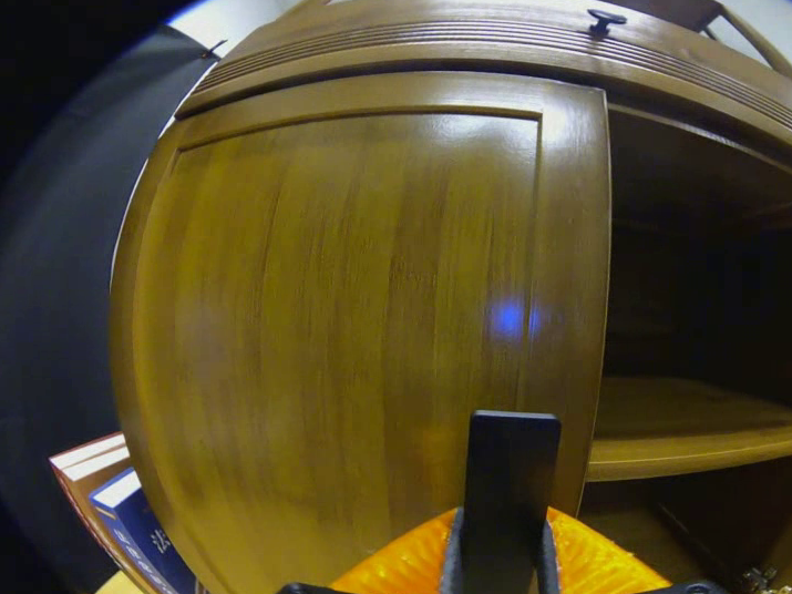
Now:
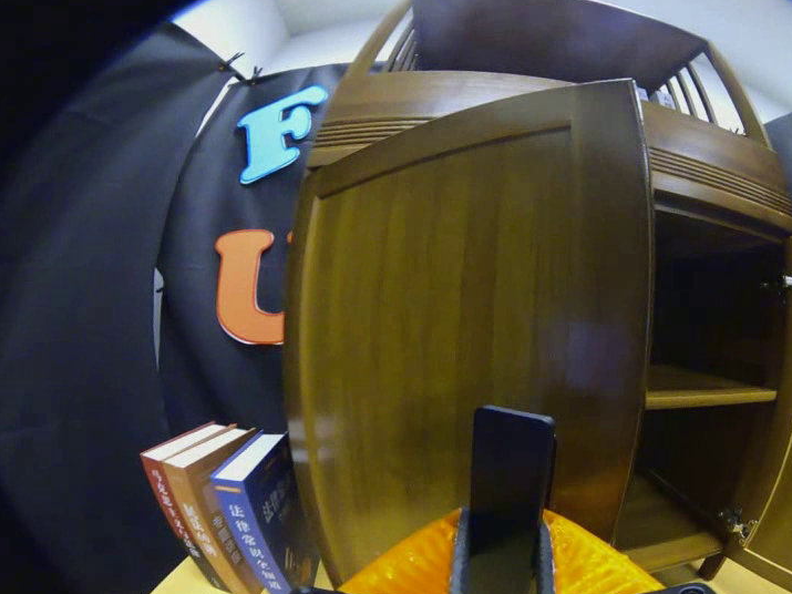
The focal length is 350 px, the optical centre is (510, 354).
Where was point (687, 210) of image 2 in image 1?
[753, 147]
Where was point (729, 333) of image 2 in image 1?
[787, 339]
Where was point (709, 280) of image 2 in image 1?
[758, 268]
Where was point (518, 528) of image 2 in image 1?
on the gripper
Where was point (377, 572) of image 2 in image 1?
on the gripper
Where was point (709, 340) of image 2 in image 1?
[757, 349]
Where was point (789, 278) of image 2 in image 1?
out of view
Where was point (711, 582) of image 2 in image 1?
out of view
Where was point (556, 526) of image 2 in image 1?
on the gripper
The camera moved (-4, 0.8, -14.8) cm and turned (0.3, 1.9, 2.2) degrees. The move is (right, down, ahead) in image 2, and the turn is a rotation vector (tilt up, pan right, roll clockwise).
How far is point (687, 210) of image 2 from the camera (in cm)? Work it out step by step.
In image 1: (753, 147)
Lens distortion: too large to triangulate
Depth by eye ≈ 29.0 cm
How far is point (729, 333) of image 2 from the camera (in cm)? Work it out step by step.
In image 1: (787, 339)
Lens distortion: too large to triangulate
Depth by eye ≈ 44.0 cm
